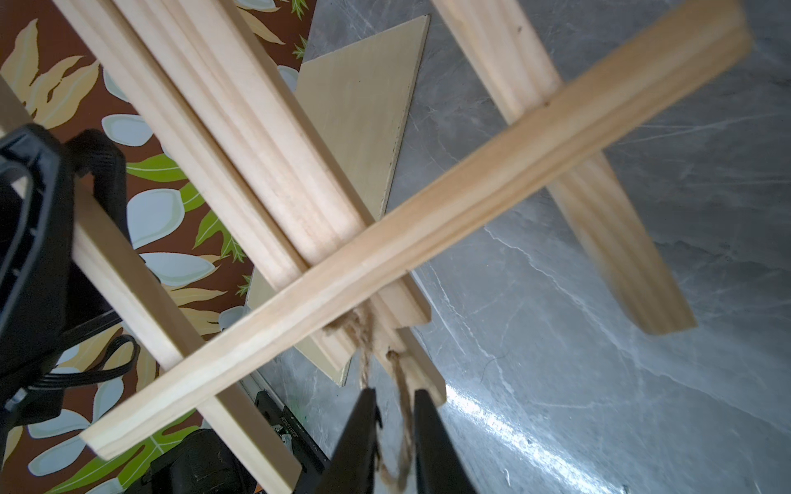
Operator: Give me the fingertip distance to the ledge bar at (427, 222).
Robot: Approx. 62 millimeters.
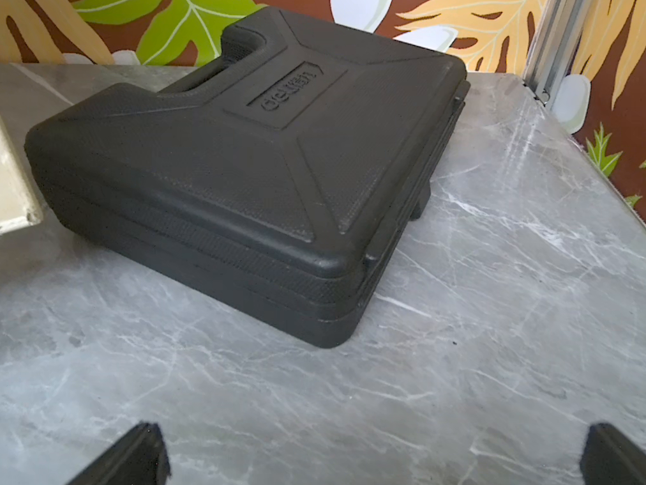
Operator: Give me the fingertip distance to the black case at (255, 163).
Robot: Approx. 150 millimeters.
